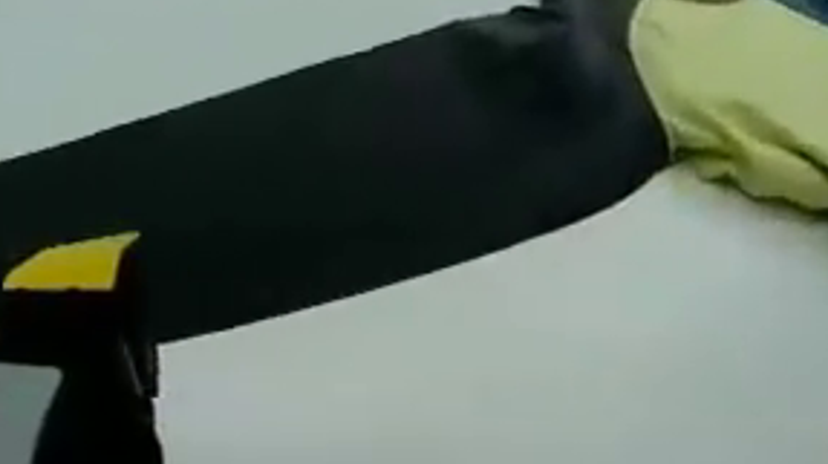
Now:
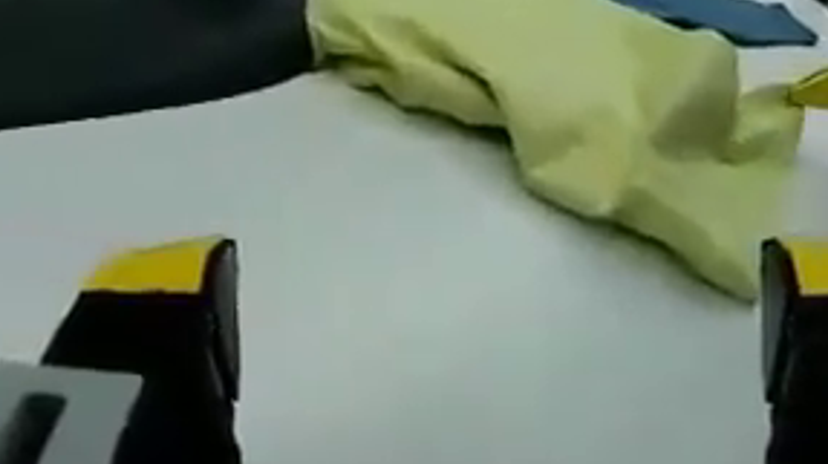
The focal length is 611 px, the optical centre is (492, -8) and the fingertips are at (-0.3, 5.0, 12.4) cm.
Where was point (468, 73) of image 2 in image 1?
[809, 157]
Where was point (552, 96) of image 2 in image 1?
out of view
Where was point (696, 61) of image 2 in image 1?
out of view
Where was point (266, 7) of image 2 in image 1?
[612, 100]
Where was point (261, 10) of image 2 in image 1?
[607, 103]
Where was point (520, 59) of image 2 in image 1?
out of view
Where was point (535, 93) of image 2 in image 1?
out of view
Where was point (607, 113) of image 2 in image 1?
out of view
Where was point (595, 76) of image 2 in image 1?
out of view
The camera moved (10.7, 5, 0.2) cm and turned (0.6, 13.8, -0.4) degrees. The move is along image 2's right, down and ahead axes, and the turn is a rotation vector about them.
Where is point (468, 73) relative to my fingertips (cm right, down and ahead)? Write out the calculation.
Match in image 1: (809, 157)
Lens distortion: too large to triangulate
Depth by eye ≈ 31.0 cm
Right of the camera = (x - centre x) * depth / focal length = (468 - 492) * 31.0 / 611 = -1.2 cm
Down from the camera = (y - centre y) * depth / focal length = (73 - (-8)) * 31.0 / 611 = 4.1 cm
Offset = (right, down, depth) - fingertips = (-1.2, 4.1, 31.0) - (-0.3, 5.0, 12.4) = (-0.9, -0.9, 18.6) cm
If I closed now, would that point be between the fingertips? no
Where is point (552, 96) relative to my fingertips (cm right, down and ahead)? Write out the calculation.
Match in image 1: out of view, so can't triangulate
Depth by eye ≈ 31.8 cm
Right of the camera = (x - centre x) * depth / focal length = (552 - 492) * 31.8 / 611 = 3.1 cm
Down from the camera = (y - centre y) * depth / focal length = (96 - (-8)) * 31.8 / 611 = 5.4 cm
Offset = (right, down, depth) - fingertips = (3.1, 5.4, 31.8) - (-0.3, 5.0, 12.4) = (3.4, 0.4, 19.4) cm
If I closed now, would that point be between the fingertips? no
